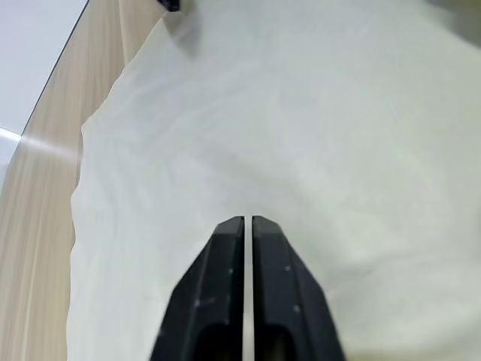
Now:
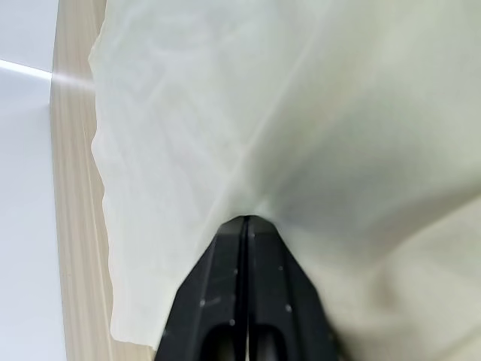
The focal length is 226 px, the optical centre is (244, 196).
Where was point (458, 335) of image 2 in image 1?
out of view
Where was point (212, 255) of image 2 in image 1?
on the gripper
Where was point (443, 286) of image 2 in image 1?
out of view
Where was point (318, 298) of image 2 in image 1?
on the gripper
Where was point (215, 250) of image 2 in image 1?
on the gripper
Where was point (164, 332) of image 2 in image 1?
on the gripper
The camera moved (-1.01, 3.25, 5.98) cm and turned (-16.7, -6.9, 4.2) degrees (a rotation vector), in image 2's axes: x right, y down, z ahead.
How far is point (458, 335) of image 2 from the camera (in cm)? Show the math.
Same point in image 1: out of view, so can't triangulate
Depth ≈ 6.4 cm
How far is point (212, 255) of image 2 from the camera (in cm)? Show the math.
Same point in image 1: it moves with the camera, so can't triangulate
Depth ≈ 6.7 cm
